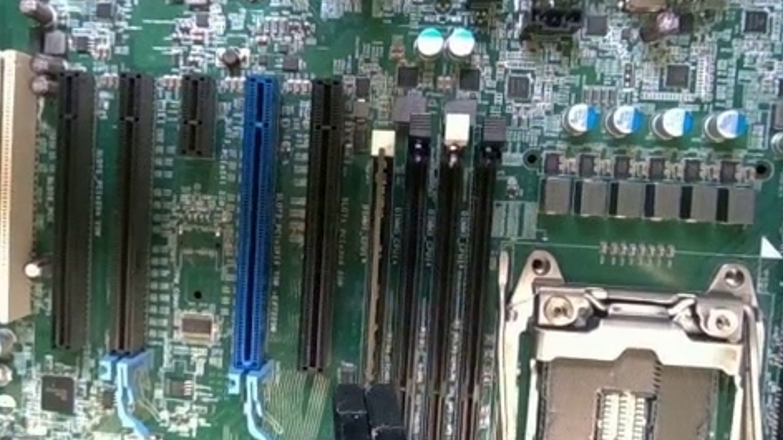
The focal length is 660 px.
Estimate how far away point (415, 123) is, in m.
0.18
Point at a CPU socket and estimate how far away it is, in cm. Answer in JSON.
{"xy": [627, 394], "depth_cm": 19.6}
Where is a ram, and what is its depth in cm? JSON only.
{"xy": [375, 263], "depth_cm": 20.1}
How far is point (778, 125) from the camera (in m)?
0.19
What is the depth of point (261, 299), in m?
0.20
